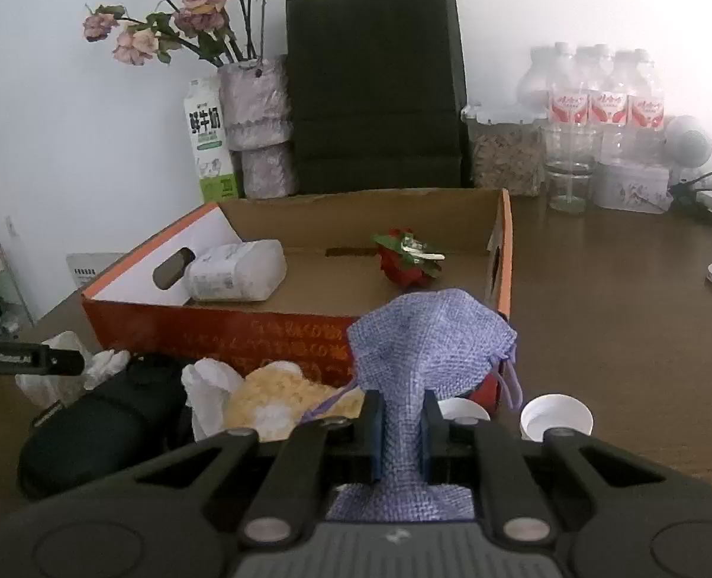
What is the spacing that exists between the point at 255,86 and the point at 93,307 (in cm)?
45.8

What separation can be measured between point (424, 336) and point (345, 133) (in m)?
0.541

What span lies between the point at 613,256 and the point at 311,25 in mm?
517

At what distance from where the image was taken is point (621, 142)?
0.531 metres

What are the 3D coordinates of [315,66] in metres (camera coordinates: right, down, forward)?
(-0.066, -0.327, 0.590)

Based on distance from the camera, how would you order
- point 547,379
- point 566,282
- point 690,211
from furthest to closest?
point 690,211 → point 566,282 → point 547,379

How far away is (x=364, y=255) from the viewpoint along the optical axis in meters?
0.470

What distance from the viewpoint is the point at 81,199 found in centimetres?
107.1

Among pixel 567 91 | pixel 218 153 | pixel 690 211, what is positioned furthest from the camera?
pixel 218 153

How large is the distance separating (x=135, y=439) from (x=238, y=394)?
82mm

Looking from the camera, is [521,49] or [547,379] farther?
[521,49]

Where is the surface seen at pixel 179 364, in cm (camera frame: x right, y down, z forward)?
(-12.7, 5.3, 29.3)

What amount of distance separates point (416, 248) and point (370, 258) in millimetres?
78

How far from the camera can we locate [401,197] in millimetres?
432

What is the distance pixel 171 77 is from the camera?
79.7 cm

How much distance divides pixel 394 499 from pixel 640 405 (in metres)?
0.215

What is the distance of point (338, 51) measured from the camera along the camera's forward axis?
0.569 meters

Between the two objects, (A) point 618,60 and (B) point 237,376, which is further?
(A) point 618,60

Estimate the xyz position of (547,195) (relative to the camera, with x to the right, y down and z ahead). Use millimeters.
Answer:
(266, -133, 567)

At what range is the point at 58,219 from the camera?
1154 millimetres

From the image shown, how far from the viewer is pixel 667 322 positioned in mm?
293

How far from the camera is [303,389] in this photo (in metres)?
0.218
